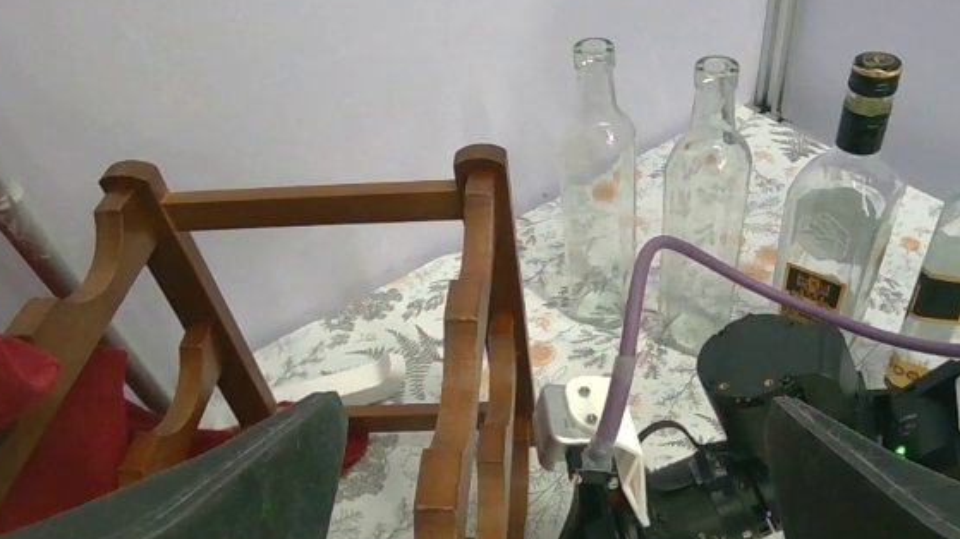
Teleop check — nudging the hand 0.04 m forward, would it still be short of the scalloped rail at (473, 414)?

yes

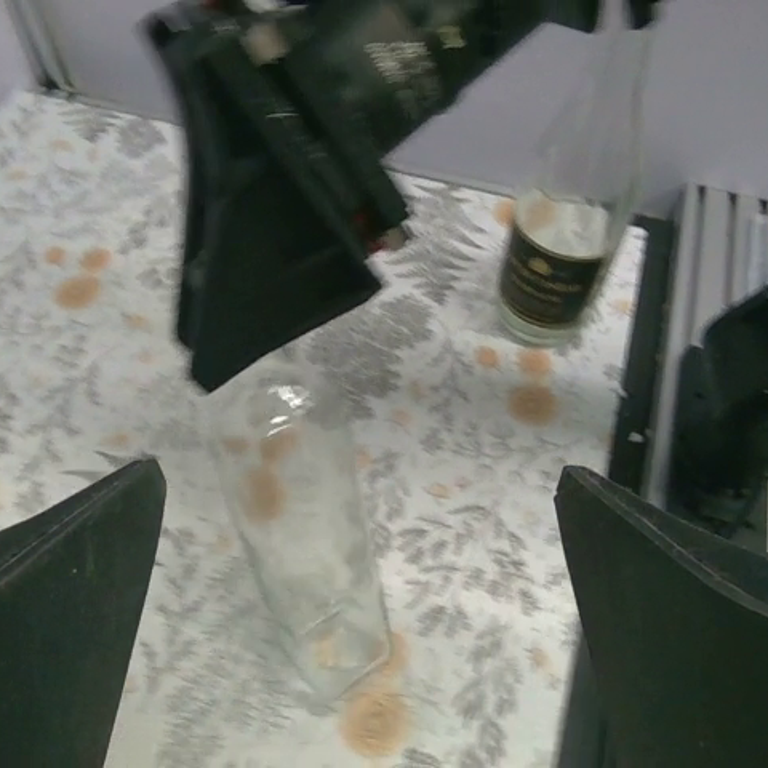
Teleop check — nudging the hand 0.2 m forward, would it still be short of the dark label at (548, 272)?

yes

